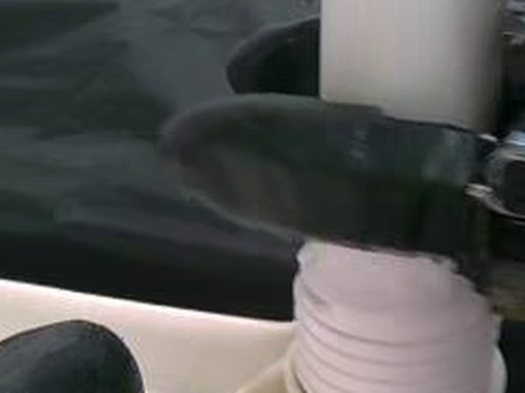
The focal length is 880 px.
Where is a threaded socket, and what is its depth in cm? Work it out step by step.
Location: (398, 357)
Opposite edges: (294, 330), (499, 357)
Apparent span = √((499 − 294)² + (357 − 330)²) = 207 px
Physical span ≈ 5.0 cm
Depth = focal length × physical span ÷ apparent span = 880 × 5.0 ÷ 207 = 21.3 cm
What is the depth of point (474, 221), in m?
0.149
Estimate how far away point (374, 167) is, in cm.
14.9
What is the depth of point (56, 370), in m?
0.084
